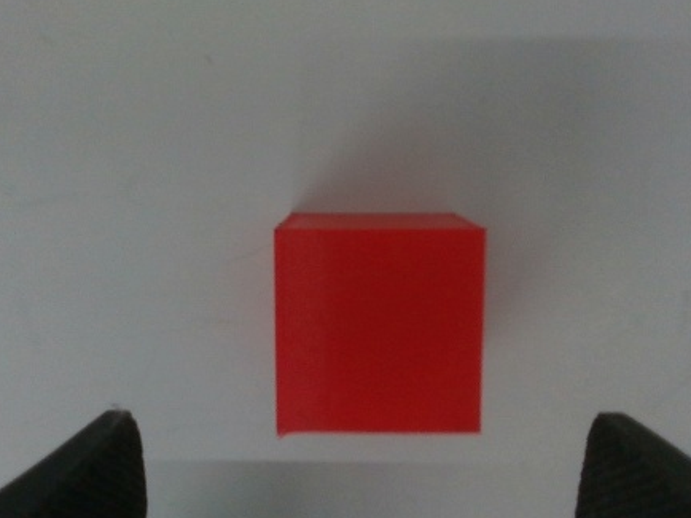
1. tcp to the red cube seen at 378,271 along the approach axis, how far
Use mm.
57 millimetres along the approach axis.
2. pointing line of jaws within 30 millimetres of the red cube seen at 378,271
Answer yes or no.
yes
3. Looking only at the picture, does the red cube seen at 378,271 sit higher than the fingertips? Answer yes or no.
Yes.
